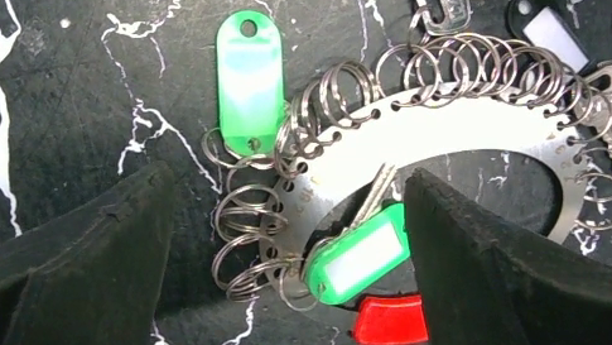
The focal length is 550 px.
Query: An arrow in the image starts at the green tag seen at column 247, row 37 and ends at the green key seen at column 351, row 262. Ignoring vertical movement, which way does it point, right or left?
Result: right
Query: A person stands across from the camera looking straight at it. To that person, is the green tag seen at column 247, row 37 on the right or left side of the green key seen at column 351, row 262?
Result: right
Query: Calling sorted(objects, key=lambda o: o.y) on pixel coordinates with y pointing down, which is first, the green key seen at column 351, row 262 or the green tag seen at column 247, row 37?
Result: the green tag
